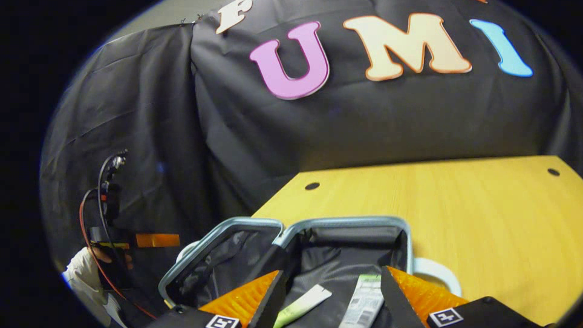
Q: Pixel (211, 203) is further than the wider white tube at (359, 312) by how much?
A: 67.4 cm
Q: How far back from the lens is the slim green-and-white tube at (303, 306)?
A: 22.1 cm
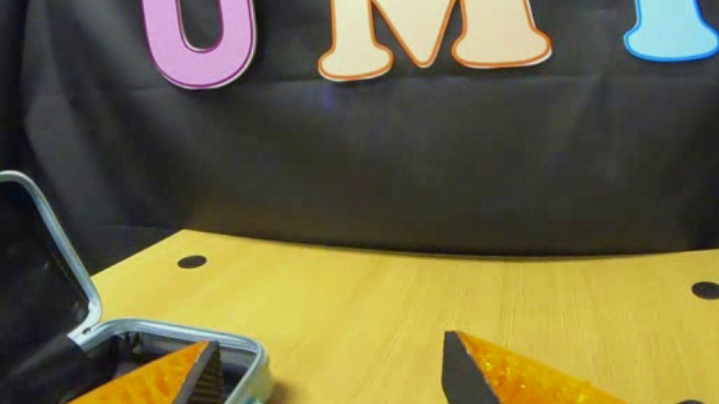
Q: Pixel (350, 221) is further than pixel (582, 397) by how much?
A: 65.5 cm
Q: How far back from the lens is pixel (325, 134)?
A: 71.3 cm
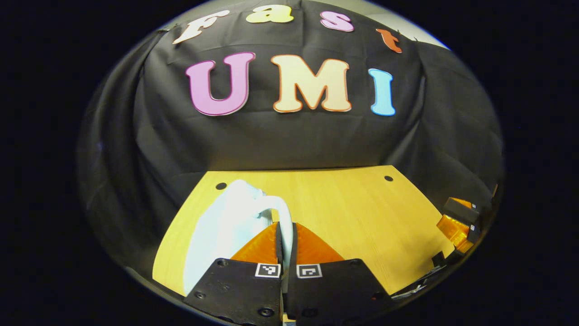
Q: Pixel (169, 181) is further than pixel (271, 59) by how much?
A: 22.3 cm
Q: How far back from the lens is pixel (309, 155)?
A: 68.0 cm
